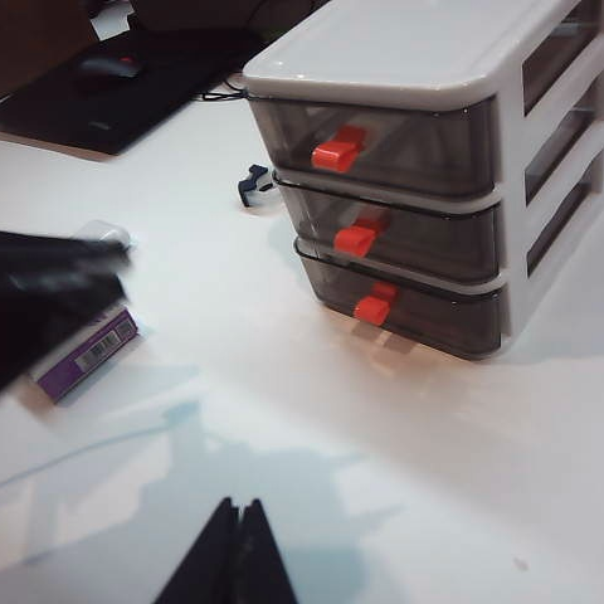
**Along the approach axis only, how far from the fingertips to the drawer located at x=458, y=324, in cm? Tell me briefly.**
19.2 cm along the approach axis.

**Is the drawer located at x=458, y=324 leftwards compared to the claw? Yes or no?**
no

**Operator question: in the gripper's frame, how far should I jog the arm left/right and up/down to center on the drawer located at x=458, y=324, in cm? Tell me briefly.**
Go 9.1 cm to the right and 8.8 cm down.

